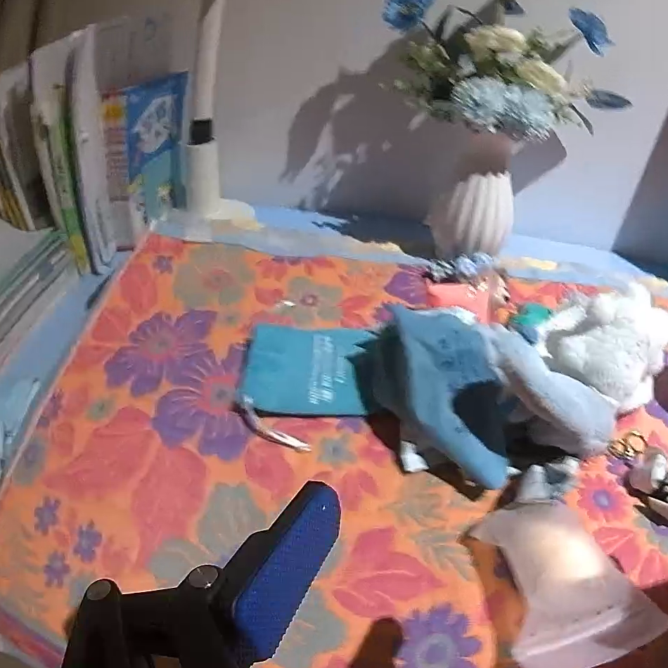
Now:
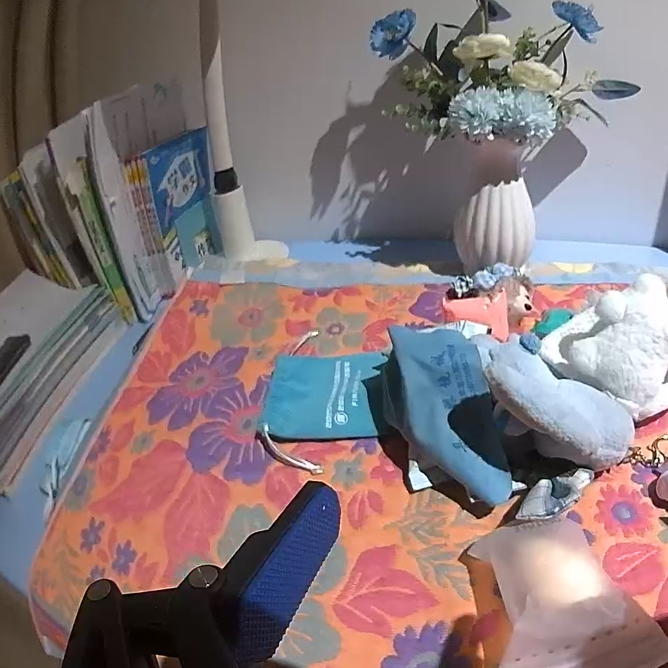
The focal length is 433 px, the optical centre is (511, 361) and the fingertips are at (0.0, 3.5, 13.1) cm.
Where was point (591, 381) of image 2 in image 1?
[577, 376]
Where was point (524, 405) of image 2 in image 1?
[538, 394]
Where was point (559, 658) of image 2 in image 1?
[568, 632]
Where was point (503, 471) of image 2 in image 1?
[501, 456]
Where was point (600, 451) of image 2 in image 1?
[591, 442]
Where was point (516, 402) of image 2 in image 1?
[530, 391]
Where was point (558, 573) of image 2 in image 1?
[563, 553]
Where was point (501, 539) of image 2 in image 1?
[502, 521]
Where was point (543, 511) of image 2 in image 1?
[545, 495]
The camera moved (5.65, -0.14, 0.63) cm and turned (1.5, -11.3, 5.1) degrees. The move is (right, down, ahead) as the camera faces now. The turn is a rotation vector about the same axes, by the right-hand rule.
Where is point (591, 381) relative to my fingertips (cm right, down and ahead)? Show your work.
Match in image 1: (577, 376)
Lens distortion: small
Without the rotation = (577, 376) rotated by (-1.5, 11.3, -5.1) degrees = (670, 378)
Parallax in x = 670 - 591 = 79 px
Pixels from centre = 670 - 511 = 159 px
Depth = (focal length × move right - pixels from centre × move ahead) / parallax = (433 × 5.65 - 159 × 0.63) / 79 = (2446.45 - 100.17) / 79 = 2346.28 / 79 = 29.7 cm
Right of the camera = (x - centre x) × depth / focal length = (591 - 511) × 29.7 / 433 = 5.5 cm
Down from the camera = (y - centre y) × depth / focal length = (381 - 361) × 29.7 / 433 = 1.4 cm
Offset = (right, down, depth) - fingertips = (5.5, 1.4, 29.7) - (0.0, 3.5, 13.1) = (5.5, -2.1, 16.6) cm
Is that point where the fingertips would close? no
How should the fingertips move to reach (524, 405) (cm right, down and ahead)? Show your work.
Match in image 1: (538, 394)
Lens distortion: small
Without the rotation = (538, 394) rotated by (-1.5, 11.3, -5.1) degrees = (630, 400)
Parallax in x = 630 - 524 = 106 px
Pixels from centre = 630 - 511 = 119 px
Depth = (focal length × move right - pixels from centre × move ahead) / parallax = (433 × 5.65 - 119 × 0.63) / 106 = (2446.45 - 74.97) / 106 = 2371.48 / 106 = 22.4 cm
Right of the camera = (x - centre x) × depth / focal length = (524 - 511) × 22.4 / 433 = 0.7 cm
Down from the camera = (y - centre y) × depth / focal length = (405 - 361) × 22.4 / 433 = 2.3 cm
Offset = (right, down, depth) - fingertips = (0.7, 2.3, 22.4) - (0.0, 3.5, 13.1) = (0.7, -1.2, 9.3) cm
Is that point where the fingertips would close? no
